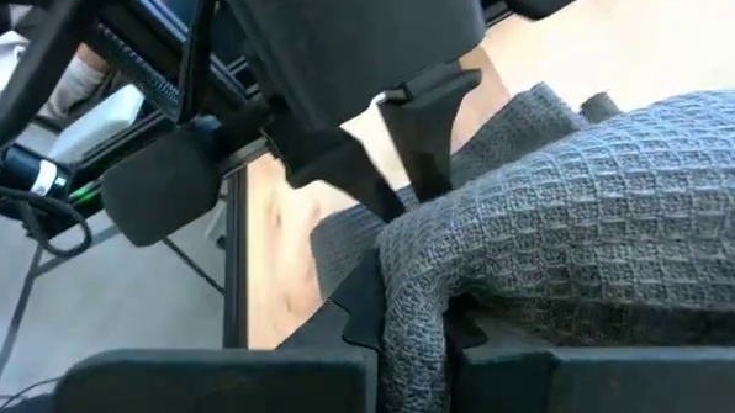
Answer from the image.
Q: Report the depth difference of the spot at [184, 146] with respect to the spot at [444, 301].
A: 51 millimetres more distance.
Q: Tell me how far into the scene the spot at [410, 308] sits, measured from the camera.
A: Its depth is about 69 millimetres.
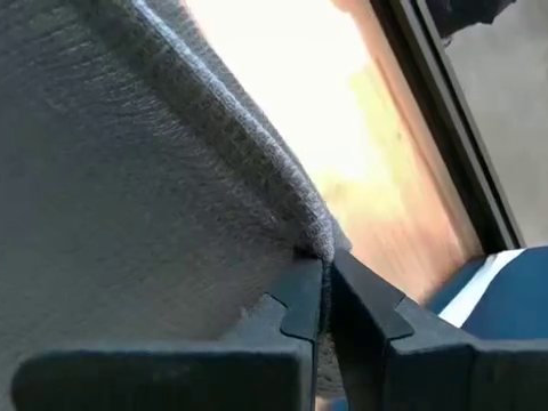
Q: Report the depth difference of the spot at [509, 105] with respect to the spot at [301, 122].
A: 1469 millimetres more distance.
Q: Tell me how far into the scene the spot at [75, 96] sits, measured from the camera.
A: Its depth is about 133 millimetres.
